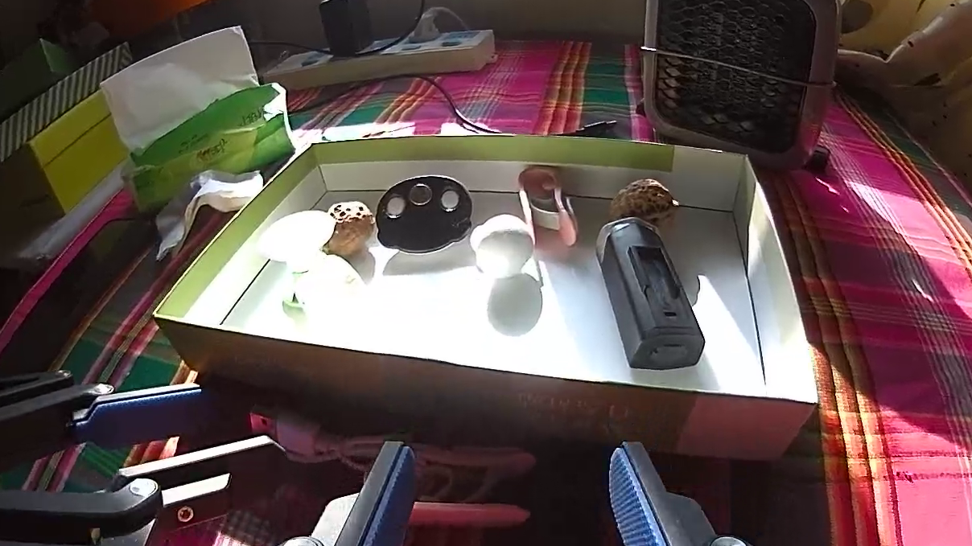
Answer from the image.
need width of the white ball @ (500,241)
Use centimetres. 2.5 centimetres wide.
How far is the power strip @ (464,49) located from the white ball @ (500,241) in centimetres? Roughly 31.1 centimetres in a straight line.
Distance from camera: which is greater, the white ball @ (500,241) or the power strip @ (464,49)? Probably the power strip.
